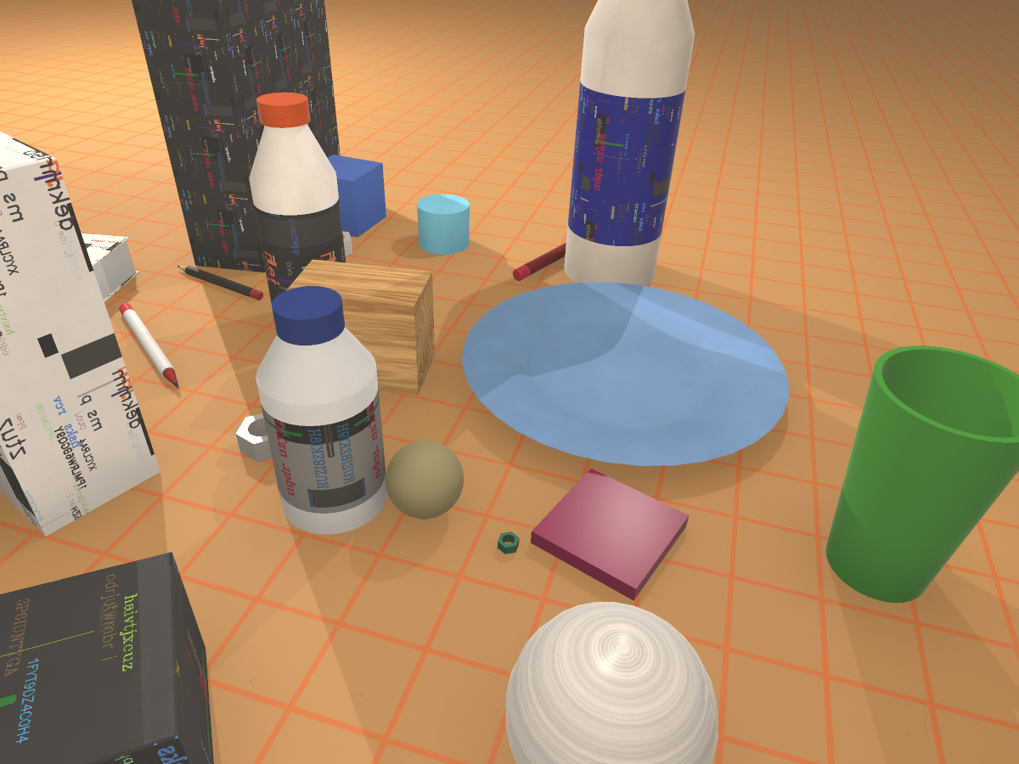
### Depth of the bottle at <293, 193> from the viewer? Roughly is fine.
447 millimetres.

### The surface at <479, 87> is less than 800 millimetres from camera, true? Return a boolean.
False

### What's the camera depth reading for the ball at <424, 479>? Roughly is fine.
352 millimetres.

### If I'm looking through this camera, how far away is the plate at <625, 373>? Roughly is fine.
483 millimetres.

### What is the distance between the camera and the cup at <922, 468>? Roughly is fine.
291 millimetres.

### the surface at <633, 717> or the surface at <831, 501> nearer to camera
The surface at <633, 717>.

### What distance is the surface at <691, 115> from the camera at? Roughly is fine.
1007 millimetres.

